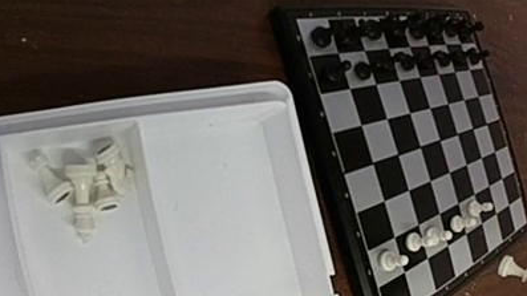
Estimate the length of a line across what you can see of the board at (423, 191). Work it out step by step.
True size ≈ 27.5 cm
Edges: (372, 8), (452, 290)
Size in pixels = √((452 - 372)² + (290 - 8)²) = 293 px
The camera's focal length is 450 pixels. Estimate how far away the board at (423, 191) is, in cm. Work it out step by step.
Distance = focal length × true size / size in pixels = 450 × 27.5 / 293 = 42.2 cm
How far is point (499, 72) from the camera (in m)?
0.549
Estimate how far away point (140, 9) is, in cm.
29.0
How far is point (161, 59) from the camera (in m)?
0.293
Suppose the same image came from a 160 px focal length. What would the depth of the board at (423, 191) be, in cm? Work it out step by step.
Distance = focal length × true size / size in pixels = 160 × 27.5 / 293 = 15.0 cm
